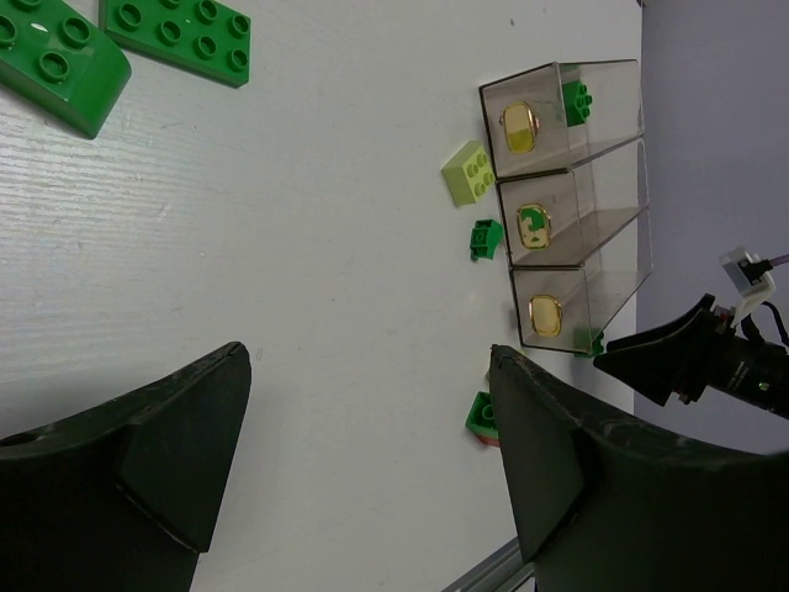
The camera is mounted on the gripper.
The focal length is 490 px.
If this shot were printed on clear film and looked at from the back, would the small green brick at column 470, row 178 appear on the left or right of the dark green lego at column 199, row 36? Answer in JSON.
Answer:
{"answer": "left"}
Working rightmost-first in the camera view, which should be grasped before the other, the small green brick at column 470, row 178 or the dark green lego at column 199, row 36? Answer in JSON.
Answer:
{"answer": "the small green brick"}
